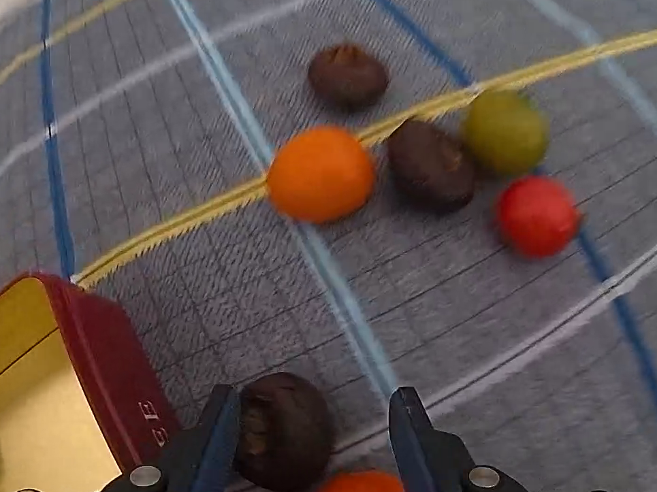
If the orange fruit seen at column 319, row 177 were pushed toward the left edge of the photo, would it get horizontally farther from the red fruit seen at column 535, row 208? Return JSON. Answer: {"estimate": "yes"}
Suppose the orange fruit seen at column 319, row 177 got nudged directly toward the red fruit seen at column 535, row 208. Would it move to the left or right in the image? Return JSON. Answer: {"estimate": "right"}
